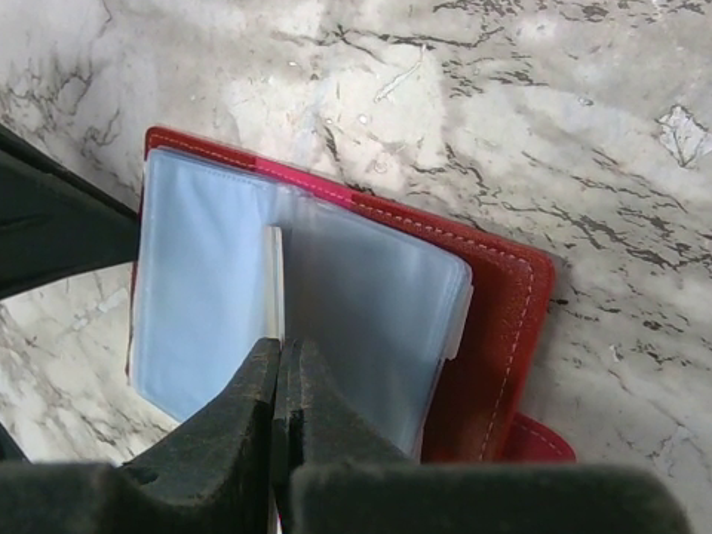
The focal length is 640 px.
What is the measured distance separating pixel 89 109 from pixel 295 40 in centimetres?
11.8

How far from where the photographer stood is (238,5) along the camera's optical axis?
200 mm

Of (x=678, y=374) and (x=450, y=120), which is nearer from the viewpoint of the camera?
(x=678, y=374)

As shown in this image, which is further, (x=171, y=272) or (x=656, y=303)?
(x=171, y=272)

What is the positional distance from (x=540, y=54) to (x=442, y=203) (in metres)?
0.042

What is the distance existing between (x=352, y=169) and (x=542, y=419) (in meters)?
0.082

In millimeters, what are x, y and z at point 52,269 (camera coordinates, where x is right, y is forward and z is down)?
(-108, 221, 1)

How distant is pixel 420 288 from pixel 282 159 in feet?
0.213

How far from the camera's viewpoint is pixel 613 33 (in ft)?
0.445

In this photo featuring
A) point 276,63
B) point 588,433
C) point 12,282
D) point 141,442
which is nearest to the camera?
point 588,433

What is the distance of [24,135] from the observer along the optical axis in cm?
29.9

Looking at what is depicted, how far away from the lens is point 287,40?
0.189m

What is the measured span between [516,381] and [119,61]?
189 mm

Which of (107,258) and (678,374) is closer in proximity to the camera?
(678,374)

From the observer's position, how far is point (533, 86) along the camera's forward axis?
0.482 feet

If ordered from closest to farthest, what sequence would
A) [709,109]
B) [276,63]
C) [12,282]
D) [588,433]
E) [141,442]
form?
[709,109] < [588,433] < [276,63] < [12,282] < [141,442]

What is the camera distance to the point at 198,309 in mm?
216

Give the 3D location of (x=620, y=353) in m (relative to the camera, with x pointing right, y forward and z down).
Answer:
(0.058, 0.144, 0.019)

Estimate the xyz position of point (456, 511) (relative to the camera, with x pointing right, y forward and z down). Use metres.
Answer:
(0.005, 0.033, 0.012)

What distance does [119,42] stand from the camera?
24.1 cm

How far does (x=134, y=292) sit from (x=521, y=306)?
0.537 feet

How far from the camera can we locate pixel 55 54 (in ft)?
0.887

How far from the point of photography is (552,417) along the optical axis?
15.6 cm
